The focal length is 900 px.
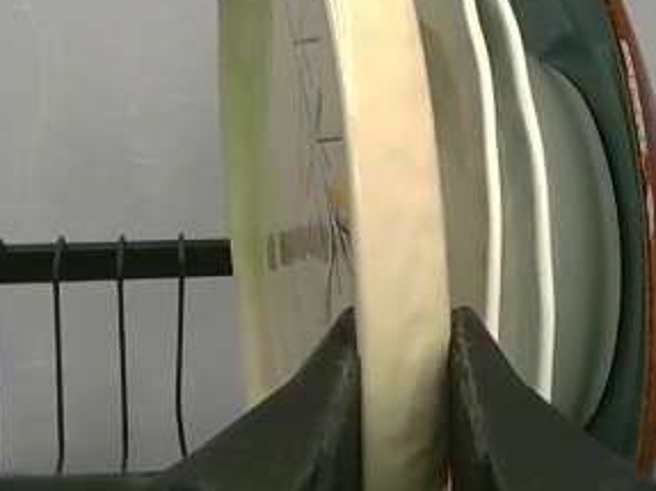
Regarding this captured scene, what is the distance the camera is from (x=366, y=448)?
0.12 meters

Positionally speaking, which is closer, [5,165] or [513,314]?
[513,314]

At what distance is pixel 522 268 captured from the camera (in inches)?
6.66

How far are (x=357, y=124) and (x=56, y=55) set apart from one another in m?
0.39

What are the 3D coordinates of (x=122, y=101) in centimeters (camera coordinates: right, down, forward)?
(-10.9, -7.7, 49.1)

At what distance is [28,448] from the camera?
0.58 m

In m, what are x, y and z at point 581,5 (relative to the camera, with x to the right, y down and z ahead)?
(0.055, -0.052, 0.189)

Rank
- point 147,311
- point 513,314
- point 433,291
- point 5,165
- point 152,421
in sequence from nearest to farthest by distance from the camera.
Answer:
point 433,291
point 513,314
point 5,165
point 147,311
point 152,421

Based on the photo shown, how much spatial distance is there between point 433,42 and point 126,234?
0.37 meters

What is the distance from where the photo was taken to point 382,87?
12.3cm

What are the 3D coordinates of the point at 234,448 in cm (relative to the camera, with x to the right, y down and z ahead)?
(-0.9, 2.0, 9.0)

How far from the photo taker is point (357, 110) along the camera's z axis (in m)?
0.12

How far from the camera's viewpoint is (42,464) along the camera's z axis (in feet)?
1.93

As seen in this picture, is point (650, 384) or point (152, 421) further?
point (152, 421)

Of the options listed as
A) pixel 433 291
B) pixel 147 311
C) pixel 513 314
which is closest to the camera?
pixel 433 291

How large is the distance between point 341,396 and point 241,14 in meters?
0.17

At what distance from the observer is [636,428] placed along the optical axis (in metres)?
0.17

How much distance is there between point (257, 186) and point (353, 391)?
16.9 cm

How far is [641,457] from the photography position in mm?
174

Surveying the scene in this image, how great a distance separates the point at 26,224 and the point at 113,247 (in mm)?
169

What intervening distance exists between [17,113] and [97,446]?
23.0cm

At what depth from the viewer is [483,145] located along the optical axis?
0.552ft

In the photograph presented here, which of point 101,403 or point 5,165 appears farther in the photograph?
point 101,403
